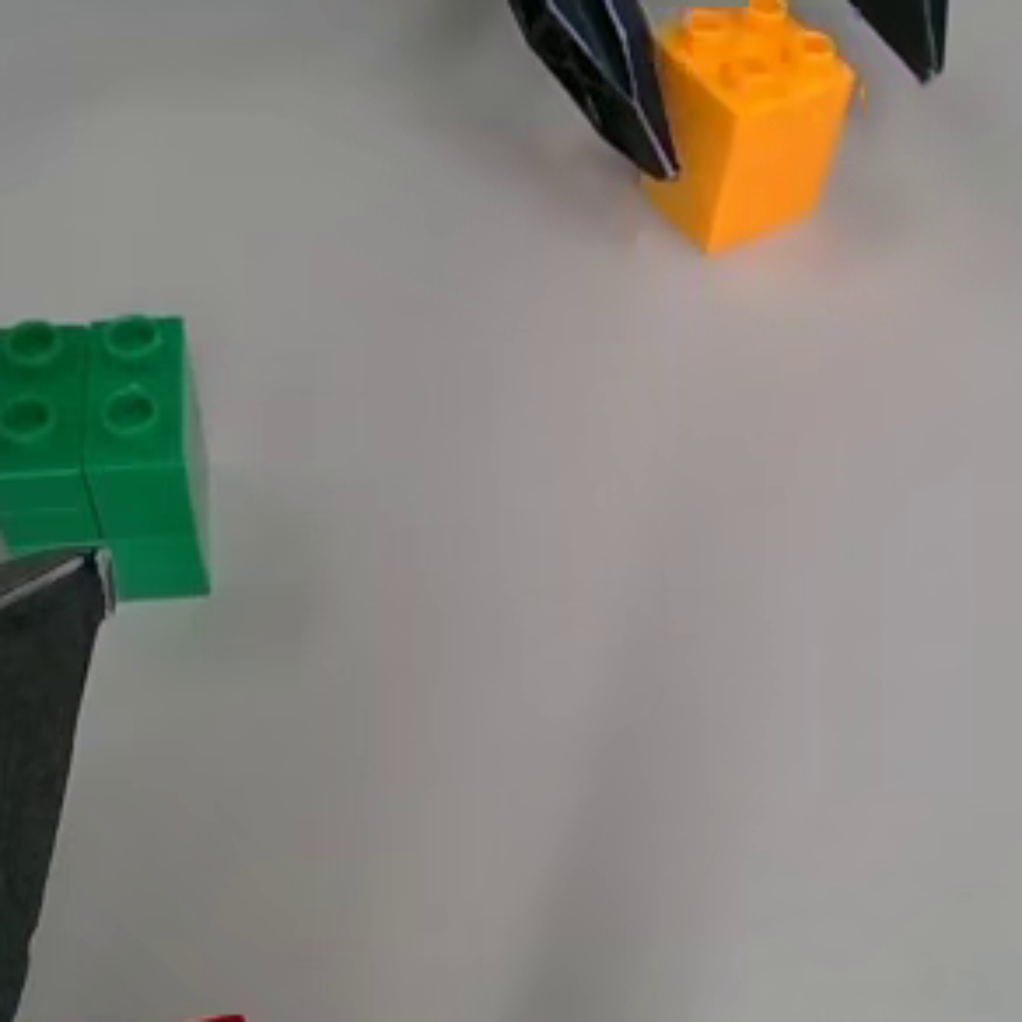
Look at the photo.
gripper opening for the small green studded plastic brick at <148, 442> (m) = 0.017
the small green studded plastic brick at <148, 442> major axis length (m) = 0.046
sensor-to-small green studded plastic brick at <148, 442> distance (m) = 0.207
